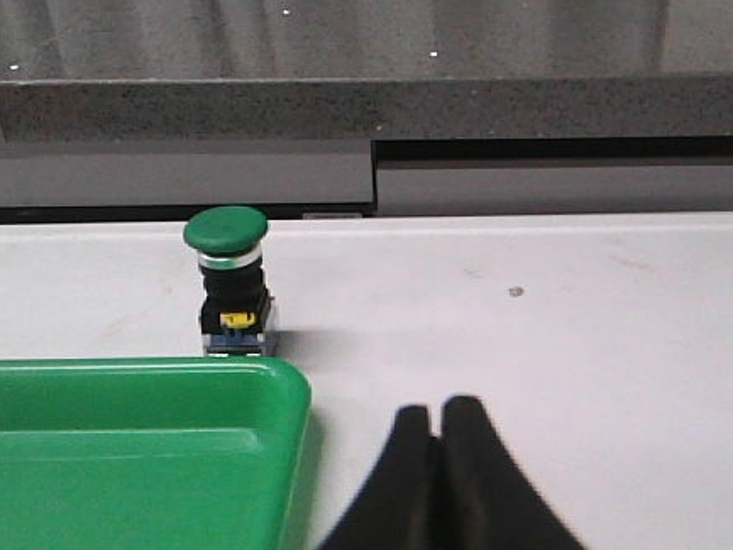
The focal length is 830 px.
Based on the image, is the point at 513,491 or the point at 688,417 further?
the point at 688,417

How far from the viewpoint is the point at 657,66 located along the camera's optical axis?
0.502m

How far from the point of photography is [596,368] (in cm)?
41.0

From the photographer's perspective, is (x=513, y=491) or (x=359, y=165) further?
(x=359, y=165)

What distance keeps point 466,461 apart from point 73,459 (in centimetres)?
32.0

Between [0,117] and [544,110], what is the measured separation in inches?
13.11

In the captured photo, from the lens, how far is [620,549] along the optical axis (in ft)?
1.043

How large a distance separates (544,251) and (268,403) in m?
0.216

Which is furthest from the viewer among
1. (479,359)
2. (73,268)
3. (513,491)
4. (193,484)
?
(73,268)

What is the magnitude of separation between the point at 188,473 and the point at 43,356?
127mm

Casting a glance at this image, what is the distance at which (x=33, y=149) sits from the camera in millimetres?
550

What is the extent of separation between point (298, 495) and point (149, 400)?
0.087 meters

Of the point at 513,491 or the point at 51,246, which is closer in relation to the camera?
the point at 513,491

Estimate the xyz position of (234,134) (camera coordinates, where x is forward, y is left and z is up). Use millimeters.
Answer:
(526, 82, 88)

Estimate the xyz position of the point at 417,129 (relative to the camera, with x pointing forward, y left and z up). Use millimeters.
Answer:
(515, -32, 91)

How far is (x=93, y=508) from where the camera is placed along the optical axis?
0.352 m

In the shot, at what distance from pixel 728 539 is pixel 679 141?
30.0 cm

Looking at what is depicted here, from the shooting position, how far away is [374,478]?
0.093 m

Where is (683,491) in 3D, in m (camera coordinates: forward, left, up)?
(0.340, -0.130, -0.089)

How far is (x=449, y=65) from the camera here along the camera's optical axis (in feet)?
1.709

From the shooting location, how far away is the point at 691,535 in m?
0.321

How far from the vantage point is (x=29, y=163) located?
55.6 cm

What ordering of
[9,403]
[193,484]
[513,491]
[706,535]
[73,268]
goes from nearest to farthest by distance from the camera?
[513,491] → [706,535] → [193,484] → [9,403] → [73,268]
